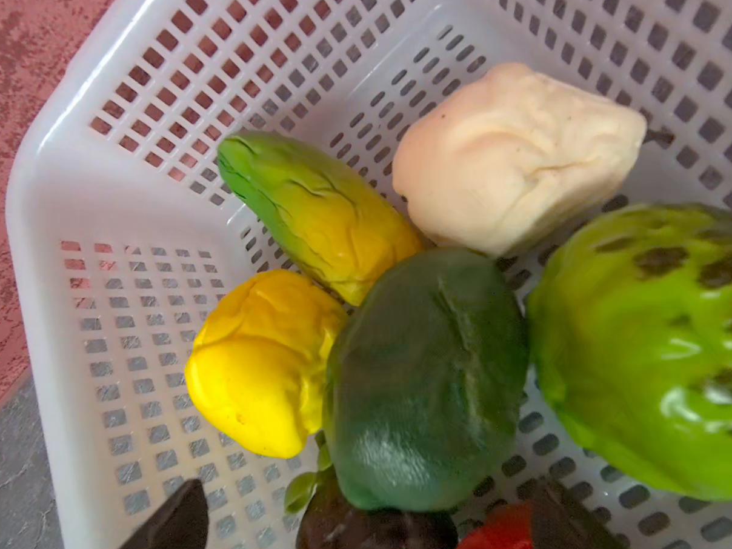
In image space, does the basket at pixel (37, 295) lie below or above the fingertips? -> In the photo, the basket at pixel (37, 295) is above the fingertips.
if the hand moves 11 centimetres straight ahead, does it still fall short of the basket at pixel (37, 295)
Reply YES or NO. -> NO
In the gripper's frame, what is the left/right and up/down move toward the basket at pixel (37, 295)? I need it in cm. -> Lining up the fingers on the basket at pixel (37, 295) means moving them 13.4 centimetres left and 0.2 centimetres up.
